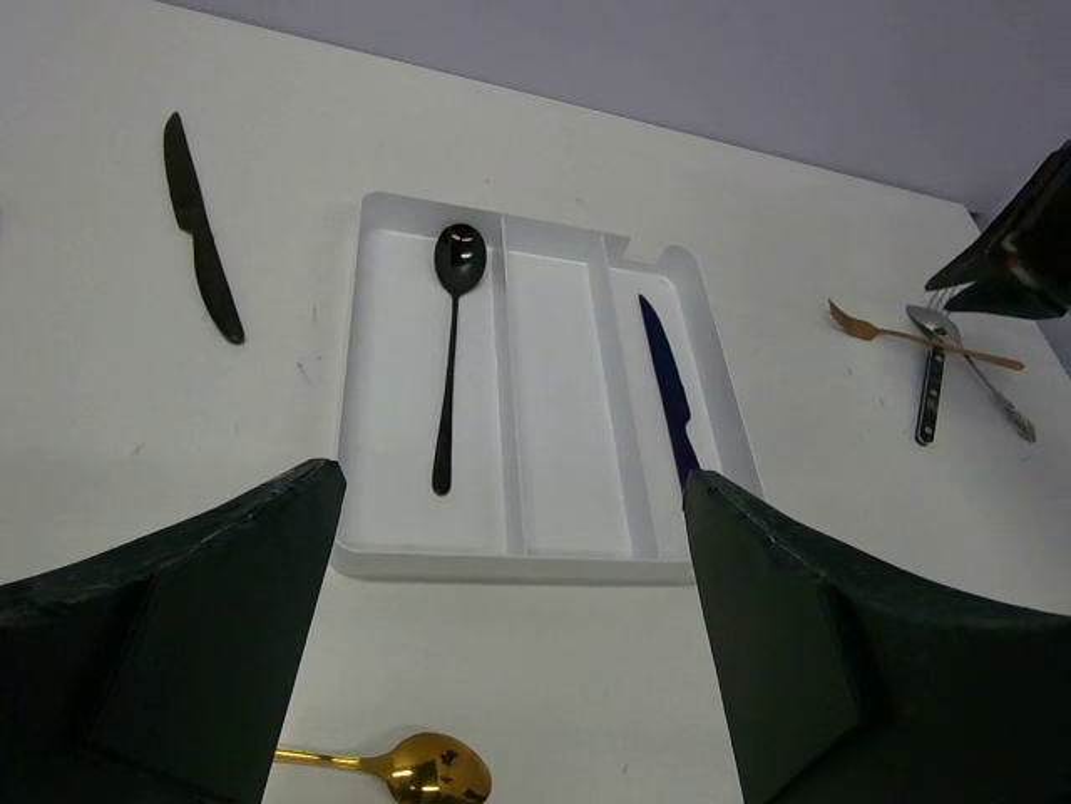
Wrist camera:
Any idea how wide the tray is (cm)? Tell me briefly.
Looks like 26.7cm.

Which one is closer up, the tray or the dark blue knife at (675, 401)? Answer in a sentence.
It looks like the tray is nearer.

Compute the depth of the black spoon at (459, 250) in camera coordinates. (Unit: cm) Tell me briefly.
Around 45.9cm.

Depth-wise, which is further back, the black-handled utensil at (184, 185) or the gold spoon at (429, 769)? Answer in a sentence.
The black-handled utensil, it's more distant.

